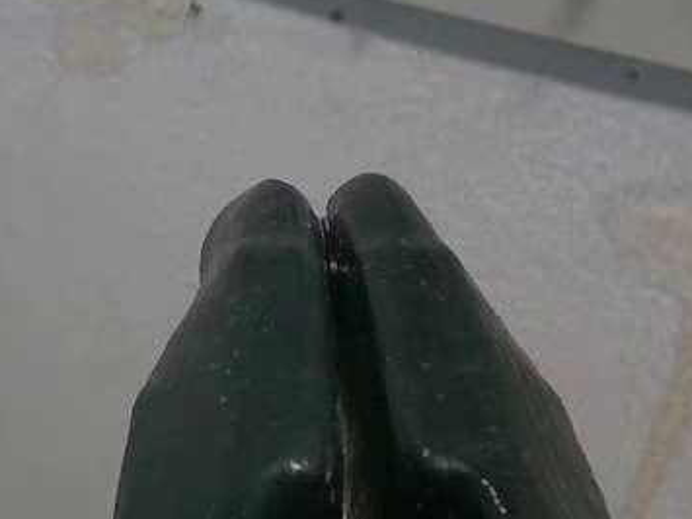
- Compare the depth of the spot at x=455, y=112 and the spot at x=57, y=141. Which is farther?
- the spot at x=57, y=141
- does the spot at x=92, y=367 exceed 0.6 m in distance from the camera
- no
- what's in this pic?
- Two dark, rounded gripper fingers held together in front of a pale grey, lightly stained surface.
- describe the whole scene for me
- A pair of dark, slightly shiny gripper fingers comes up from the bottom of the frame with the tips side by side. Behind them is a plain pale grey surface with some faint brownish stains. A darker grey strip with small dark spots runs at a slant across the top right.
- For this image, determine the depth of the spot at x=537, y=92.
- 0.217 m
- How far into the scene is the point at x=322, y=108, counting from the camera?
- 0.248 m
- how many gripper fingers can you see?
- There are two.
